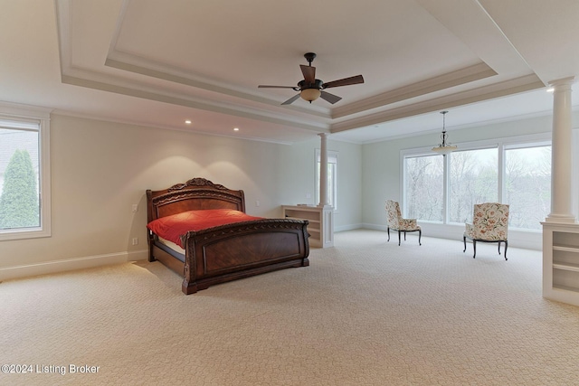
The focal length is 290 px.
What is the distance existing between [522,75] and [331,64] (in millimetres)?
2330

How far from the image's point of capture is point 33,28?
218cm

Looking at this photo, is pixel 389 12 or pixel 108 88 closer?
pixel 389 12

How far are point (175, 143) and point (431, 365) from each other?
521 centimetres

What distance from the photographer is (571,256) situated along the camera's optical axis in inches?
132

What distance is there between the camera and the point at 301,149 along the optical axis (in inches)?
295

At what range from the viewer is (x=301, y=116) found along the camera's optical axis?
5.38 m

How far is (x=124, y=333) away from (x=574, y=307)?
14.9 feet

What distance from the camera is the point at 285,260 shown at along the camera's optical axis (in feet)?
14.8

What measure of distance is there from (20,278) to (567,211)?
707 centimetres

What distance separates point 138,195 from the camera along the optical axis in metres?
5.18

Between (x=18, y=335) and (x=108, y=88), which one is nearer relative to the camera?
(x=18, y=335)

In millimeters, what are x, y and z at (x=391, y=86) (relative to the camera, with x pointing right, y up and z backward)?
(1520, 1594, -4320)

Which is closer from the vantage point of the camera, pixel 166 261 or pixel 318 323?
pixel 318 323

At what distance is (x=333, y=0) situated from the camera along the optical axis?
7.83 feet

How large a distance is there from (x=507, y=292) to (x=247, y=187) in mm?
4876

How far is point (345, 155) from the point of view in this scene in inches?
334

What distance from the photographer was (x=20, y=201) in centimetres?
424

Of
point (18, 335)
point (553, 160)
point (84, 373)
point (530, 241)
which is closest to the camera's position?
point (84, 373)

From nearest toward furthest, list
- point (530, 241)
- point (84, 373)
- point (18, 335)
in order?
point (84, 373) < point (18, 335) < point (530, 241)

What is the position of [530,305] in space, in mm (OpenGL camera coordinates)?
(2600, -1219, -3119)

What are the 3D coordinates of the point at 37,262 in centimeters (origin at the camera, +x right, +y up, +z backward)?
(-372, -103, -427)

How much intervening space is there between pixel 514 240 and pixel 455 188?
64.8 inches
